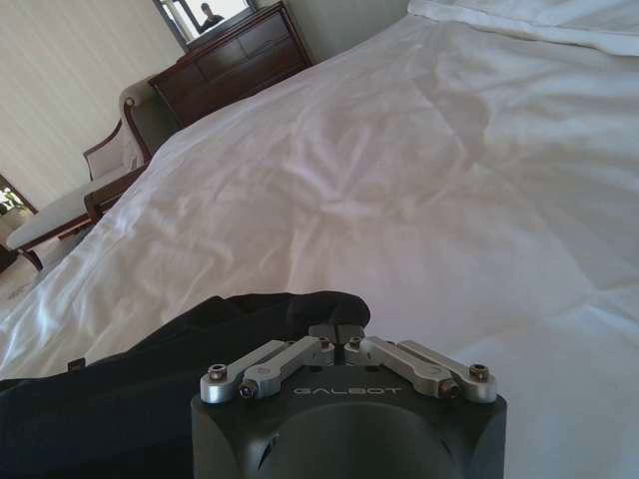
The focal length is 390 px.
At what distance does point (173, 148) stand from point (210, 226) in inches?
34.75

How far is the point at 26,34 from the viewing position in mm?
3155

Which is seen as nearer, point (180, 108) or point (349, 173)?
point (349, 173)

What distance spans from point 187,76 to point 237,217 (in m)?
2.678

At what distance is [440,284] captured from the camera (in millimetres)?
300

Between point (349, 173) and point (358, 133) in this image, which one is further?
point (358, 133)

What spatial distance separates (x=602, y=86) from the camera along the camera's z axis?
40.4 centimetres

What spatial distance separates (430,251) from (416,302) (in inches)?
2.19

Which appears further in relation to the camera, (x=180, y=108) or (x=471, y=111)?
(x=180, y=108)

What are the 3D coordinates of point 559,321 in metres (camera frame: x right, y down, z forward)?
(0.145, 0.047, 0.230)

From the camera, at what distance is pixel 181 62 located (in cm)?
282.2

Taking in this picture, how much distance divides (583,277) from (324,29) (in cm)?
334.0

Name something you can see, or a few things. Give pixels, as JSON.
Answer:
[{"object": "T-shirt", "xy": [151, 400]}]

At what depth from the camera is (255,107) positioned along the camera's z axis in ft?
4.096

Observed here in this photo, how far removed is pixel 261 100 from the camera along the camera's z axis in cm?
131.1

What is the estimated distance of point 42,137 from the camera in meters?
3.616

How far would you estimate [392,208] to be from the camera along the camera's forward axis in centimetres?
43.0

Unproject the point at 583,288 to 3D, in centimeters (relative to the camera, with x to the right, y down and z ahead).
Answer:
(16.6, 2.9, 23.9)
